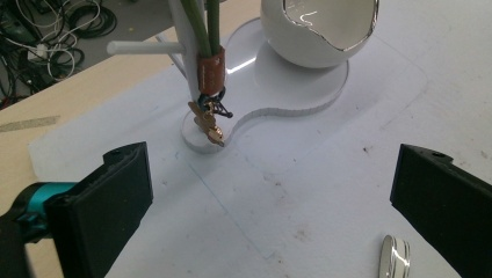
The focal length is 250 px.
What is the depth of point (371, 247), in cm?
24.9
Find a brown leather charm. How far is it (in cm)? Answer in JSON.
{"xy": [210, 65], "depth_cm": 17.1}
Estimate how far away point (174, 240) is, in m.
0.244
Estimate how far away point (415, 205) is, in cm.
8.5
